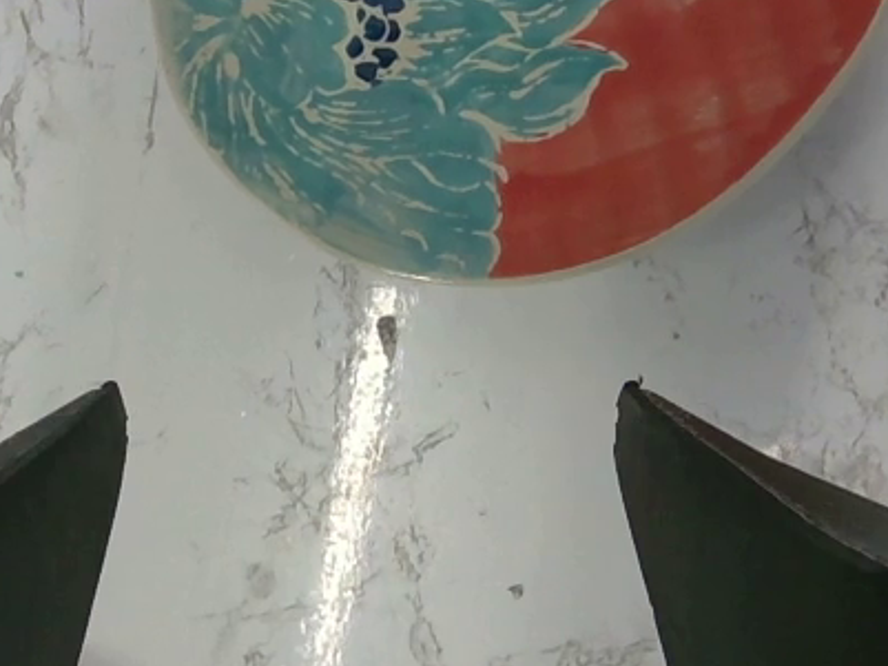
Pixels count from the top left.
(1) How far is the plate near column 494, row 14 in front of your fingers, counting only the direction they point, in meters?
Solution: around 0.142 m
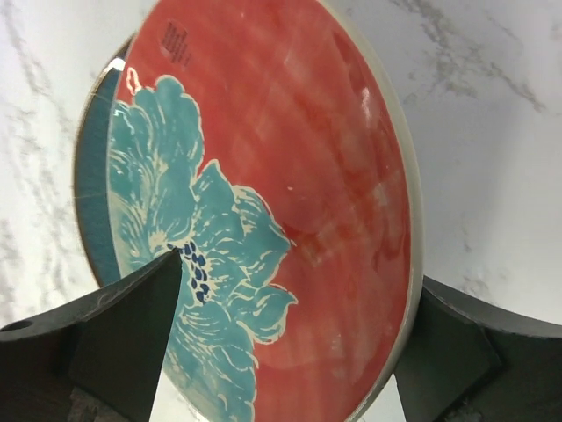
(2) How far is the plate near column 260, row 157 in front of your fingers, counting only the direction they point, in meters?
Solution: around 0.036 m
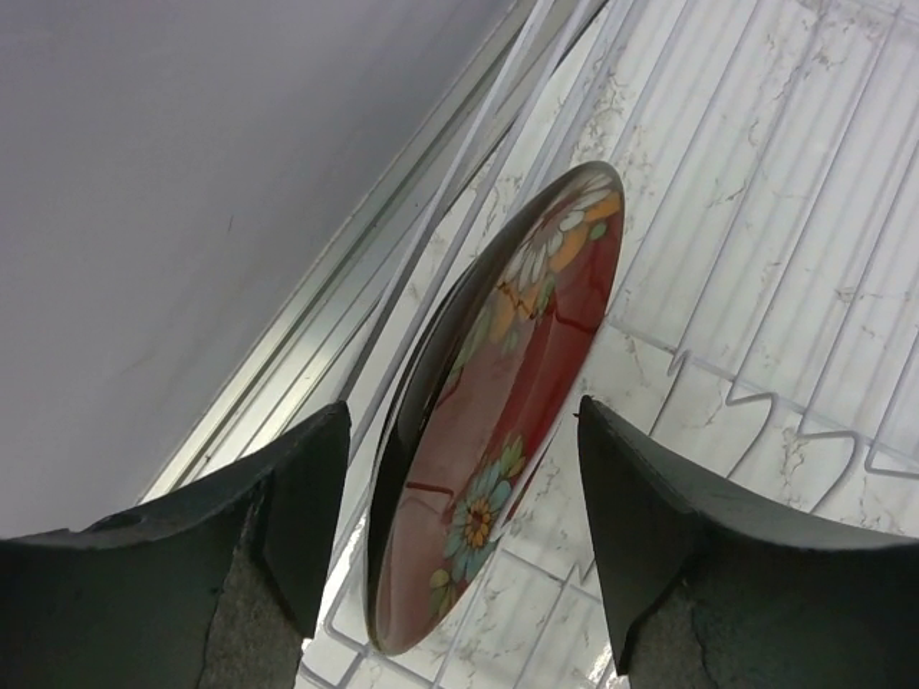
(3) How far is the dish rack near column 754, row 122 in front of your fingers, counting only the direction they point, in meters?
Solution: around 0.178 m
